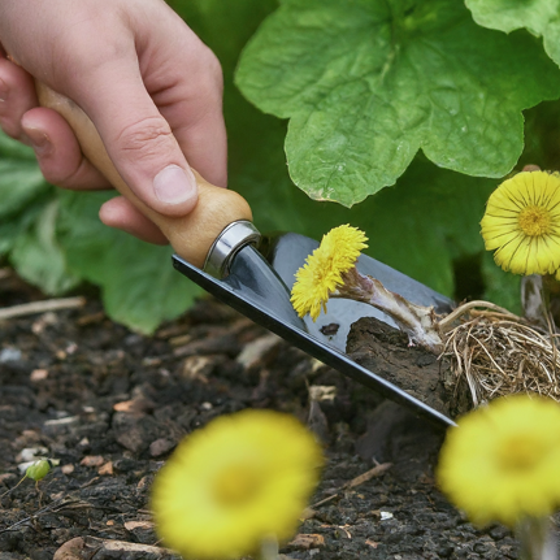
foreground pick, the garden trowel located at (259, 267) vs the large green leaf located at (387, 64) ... the garden trowel
